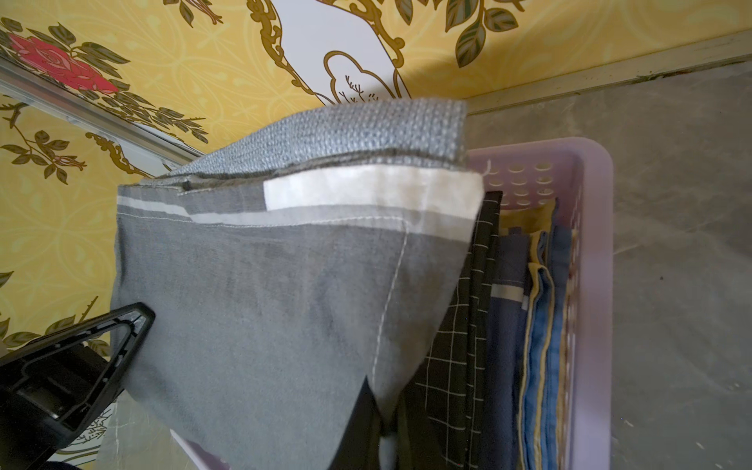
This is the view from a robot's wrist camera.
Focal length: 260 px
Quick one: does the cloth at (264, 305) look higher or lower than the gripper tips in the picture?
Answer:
higher
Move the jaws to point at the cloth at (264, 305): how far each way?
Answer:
0.059 m left / 0.001 m up
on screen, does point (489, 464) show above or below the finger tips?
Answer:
below
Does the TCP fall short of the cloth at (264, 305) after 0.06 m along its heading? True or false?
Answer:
false
